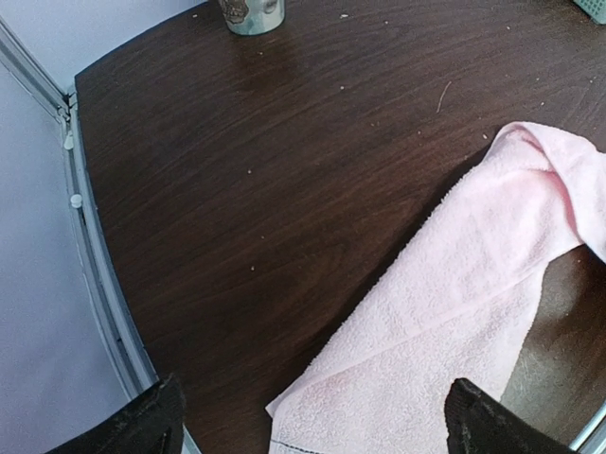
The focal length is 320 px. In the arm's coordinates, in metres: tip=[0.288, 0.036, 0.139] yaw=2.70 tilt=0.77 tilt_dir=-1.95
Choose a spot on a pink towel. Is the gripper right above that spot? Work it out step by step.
Pink towel: at (449, 312)
Spot straight below the gripper: (324, 374)
Offset right in the image: about 0.092 m
Offset up in the image: about 0.040 m
Image right, in the arm's axes = (cos(yaw), sin(yaw)) = (cos(2.70), sin(2.70)) = (-0.904, 0.427)
Image up, in the arm's axes = (-sin(yaw), cos(yaw)) = (-0.427, -0.904)
Move = offset right * image right + offset up * image up = 0.092 * (-0.904, 0.427) + 0.040 * (-0.427, -0.904) = (-0.100, 0.003) m
Target = tip + move = (0.288, 0.036) + (-0.100, 0.003) = (0.188, 0.039) m
Distance to move = sqrt((-0.100)^2 + 0.003^2) = 0.100 m
Lined up (within 0.02 m)? 0.100 >= 0.02, so no
